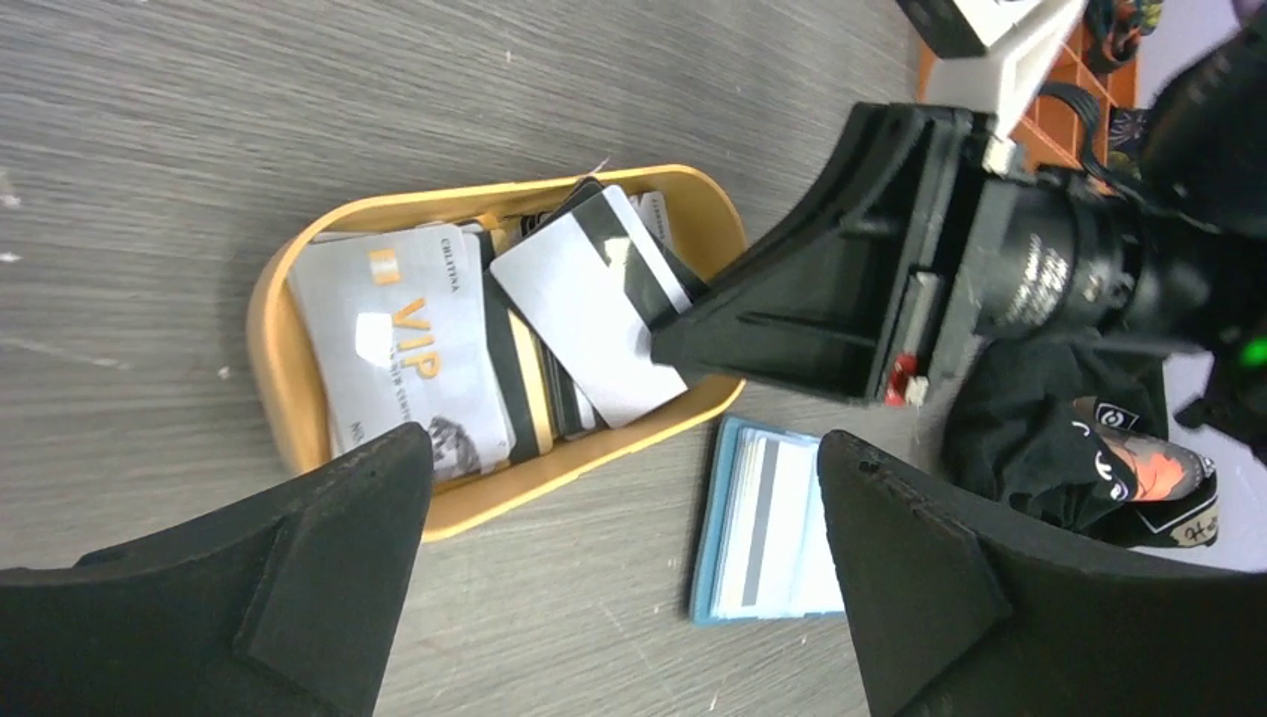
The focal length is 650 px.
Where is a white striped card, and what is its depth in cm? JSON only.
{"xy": [584, 308], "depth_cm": 23.4}
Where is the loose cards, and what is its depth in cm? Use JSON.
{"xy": [396, 353], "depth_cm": 21.1}
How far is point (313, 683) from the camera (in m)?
0.093
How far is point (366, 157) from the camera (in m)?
0.219
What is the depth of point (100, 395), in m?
0.175
